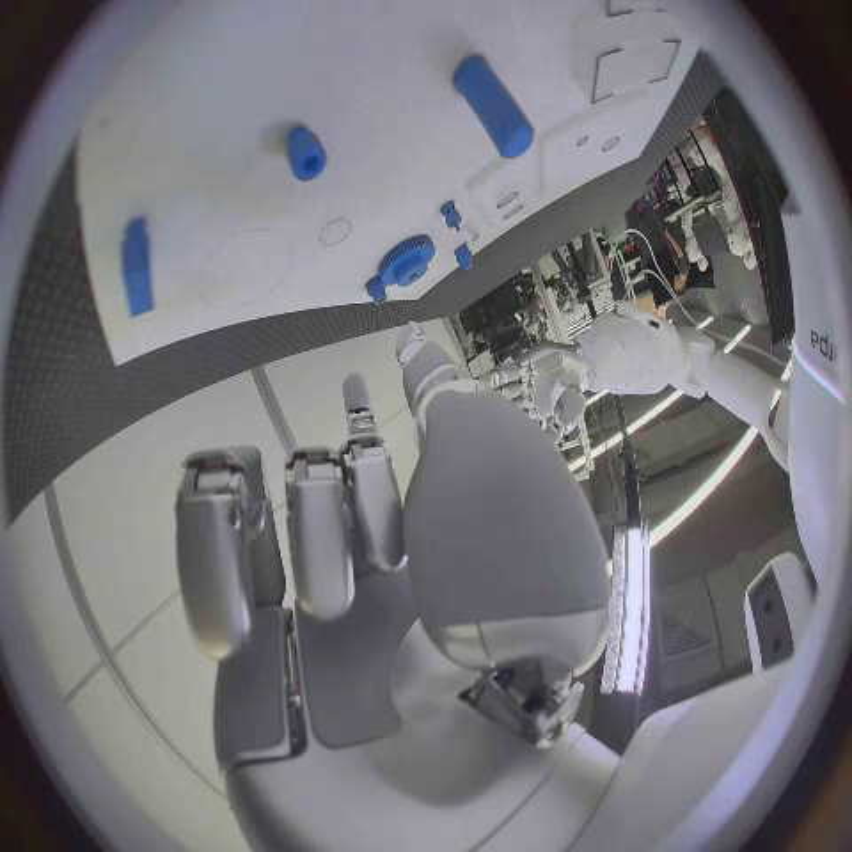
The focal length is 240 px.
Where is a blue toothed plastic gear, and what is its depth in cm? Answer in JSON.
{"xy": [407, 261], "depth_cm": 21.7}
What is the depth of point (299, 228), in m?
0.119
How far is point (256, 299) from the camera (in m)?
0.153
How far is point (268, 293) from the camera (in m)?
0.159
